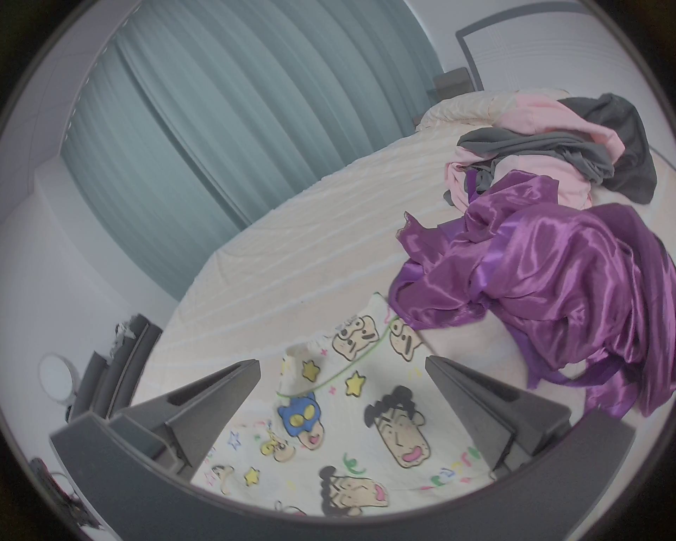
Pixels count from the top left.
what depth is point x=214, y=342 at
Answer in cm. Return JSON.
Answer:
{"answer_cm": 32.9}
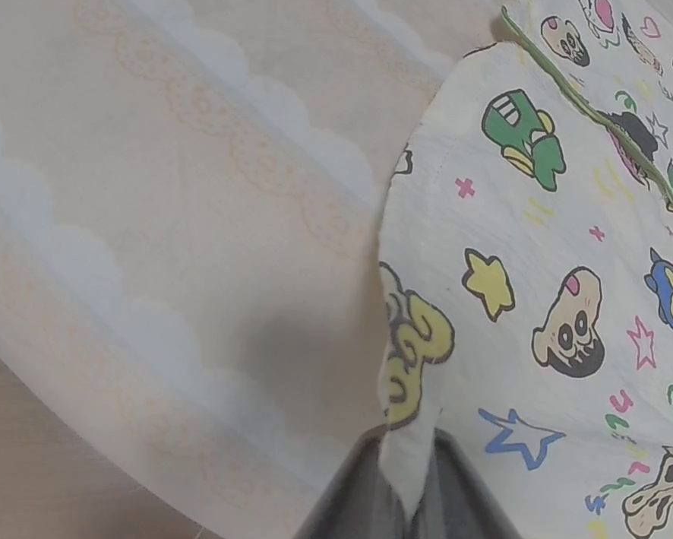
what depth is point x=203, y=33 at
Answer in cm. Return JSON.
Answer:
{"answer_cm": 12.7}
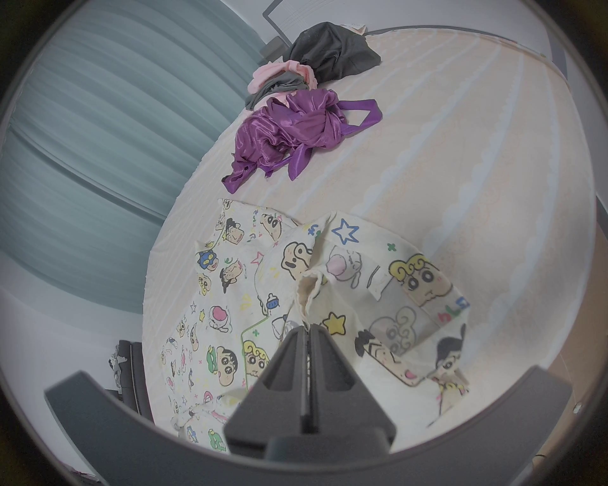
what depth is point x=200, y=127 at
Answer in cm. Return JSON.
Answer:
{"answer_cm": 96.6}
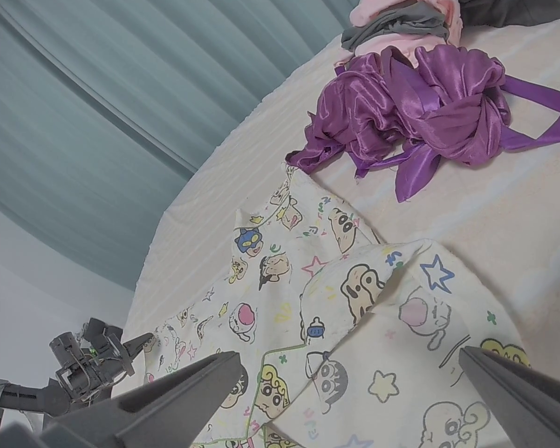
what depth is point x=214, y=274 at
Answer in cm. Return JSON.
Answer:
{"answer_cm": 43.8}
